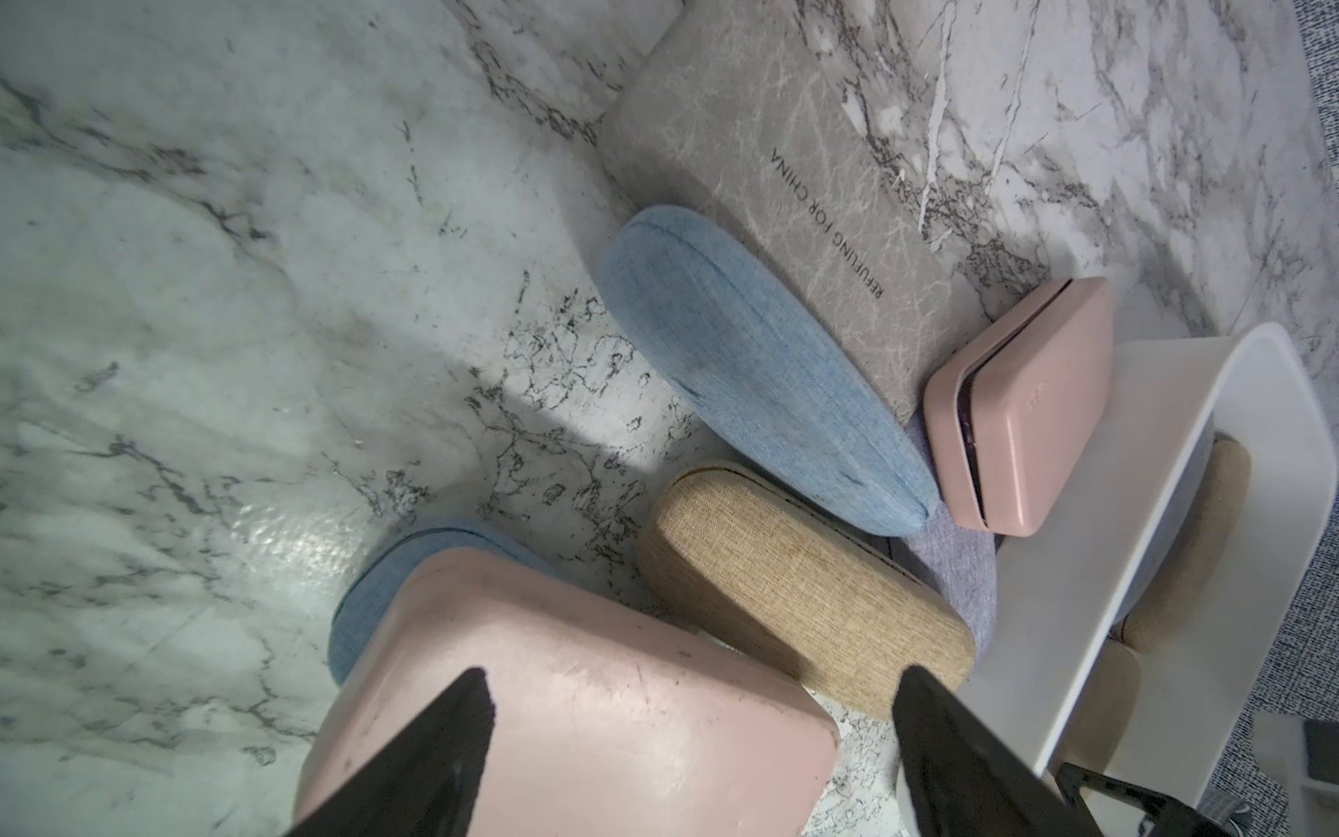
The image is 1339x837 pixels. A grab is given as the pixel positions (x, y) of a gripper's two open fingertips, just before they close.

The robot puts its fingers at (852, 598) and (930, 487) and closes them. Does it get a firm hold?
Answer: No

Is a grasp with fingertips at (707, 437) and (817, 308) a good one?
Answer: Yes

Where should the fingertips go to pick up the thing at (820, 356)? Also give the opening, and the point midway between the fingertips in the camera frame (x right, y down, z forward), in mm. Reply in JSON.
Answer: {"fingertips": [[744, 464], [833, 329]], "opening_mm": 56, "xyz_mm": [38, -10, 166]}

